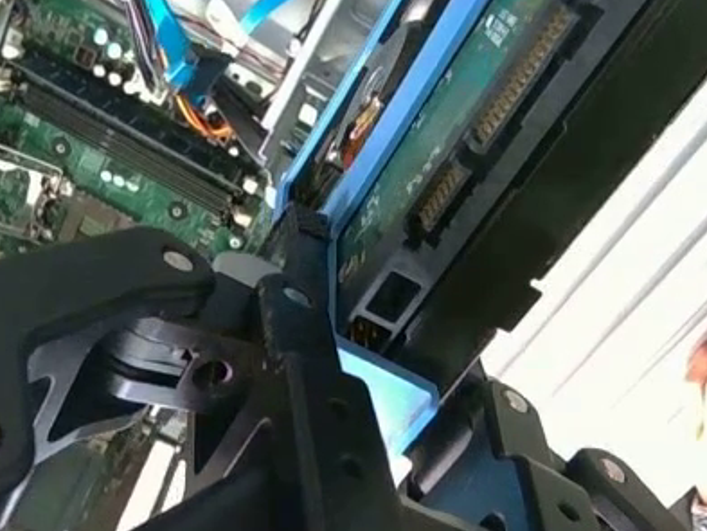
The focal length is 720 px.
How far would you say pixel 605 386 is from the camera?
0.488 meters

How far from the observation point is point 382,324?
12.8cm

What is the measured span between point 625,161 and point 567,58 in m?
0.018

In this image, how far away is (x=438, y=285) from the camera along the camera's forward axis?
123 mm

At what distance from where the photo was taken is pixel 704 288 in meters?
0.453

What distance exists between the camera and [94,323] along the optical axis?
0.088m

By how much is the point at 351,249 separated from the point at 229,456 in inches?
2.27

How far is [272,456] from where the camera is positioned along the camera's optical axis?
0.274 feet

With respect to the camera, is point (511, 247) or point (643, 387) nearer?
point (511, 247)

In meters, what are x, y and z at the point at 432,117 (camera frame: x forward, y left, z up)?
(0.134, -0.014, 0.027)

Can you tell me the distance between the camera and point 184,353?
0.109m

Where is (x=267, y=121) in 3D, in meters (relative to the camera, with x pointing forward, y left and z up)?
(0.266, 0.032, 0.053)

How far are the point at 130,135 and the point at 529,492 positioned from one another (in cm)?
35.4

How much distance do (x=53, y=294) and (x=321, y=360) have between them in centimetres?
3.6

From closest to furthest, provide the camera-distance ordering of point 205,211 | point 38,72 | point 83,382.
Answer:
1. point 83,382
2. point 38,72
3. point 205,211

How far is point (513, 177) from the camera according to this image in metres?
0.115

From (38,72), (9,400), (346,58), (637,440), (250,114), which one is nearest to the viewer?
(9,400)

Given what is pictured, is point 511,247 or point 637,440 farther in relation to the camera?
point 637,440

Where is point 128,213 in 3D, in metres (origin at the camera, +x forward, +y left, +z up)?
(0.425, 0.135, 0.031)

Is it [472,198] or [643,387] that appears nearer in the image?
[472,198]

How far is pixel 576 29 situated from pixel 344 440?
2.67 inches

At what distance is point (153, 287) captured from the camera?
3.89 inches

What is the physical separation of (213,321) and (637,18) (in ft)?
0.249
